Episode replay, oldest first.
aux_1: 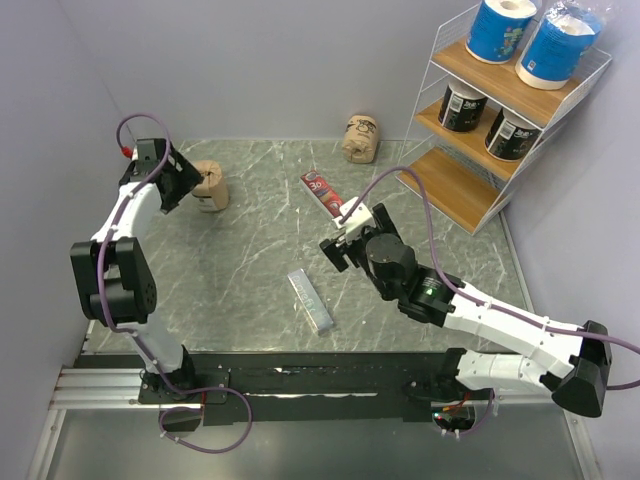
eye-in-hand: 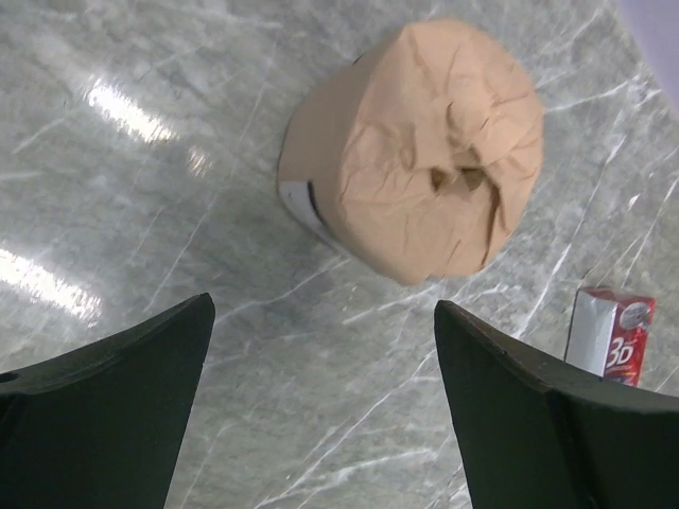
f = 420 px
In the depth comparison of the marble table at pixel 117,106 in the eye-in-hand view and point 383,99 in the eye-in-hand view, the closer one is point 383,99 in the eye-in-hand view.
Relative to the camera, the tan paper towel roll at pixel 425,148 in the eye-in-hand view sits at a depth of 159 millimetres.
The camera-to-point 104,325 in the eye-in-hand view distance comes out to 241 millimetres.
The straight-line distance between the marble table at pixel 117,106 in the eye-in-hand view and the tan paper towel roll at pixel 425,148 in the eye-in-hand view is 168 millimetres.
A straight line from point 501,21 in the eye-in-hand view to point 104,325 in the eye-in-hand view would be 337 millimetres long.
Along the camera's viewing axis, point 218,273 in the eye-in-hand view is 260 millimetres out.
